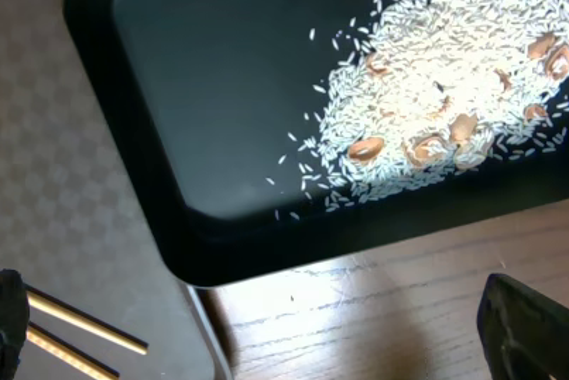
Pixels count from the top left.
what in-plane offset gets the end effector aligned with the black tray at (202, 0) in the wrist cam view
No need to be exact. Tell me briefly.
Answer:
27 millimetres to the left and 38 millimetres up, roughly.
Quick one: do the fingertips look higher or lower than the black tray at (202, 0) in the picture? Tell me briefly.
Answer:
In the picture, the fingertips appear lower than the black tray at (202, 0).
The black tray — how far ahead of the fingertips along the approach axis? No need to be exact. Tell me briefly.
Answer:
The black tray is 198 millimetres ahead.
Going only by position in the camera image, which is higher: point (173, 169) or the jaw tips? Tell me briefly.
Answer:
Point (173, 169) is higher in the camera image.
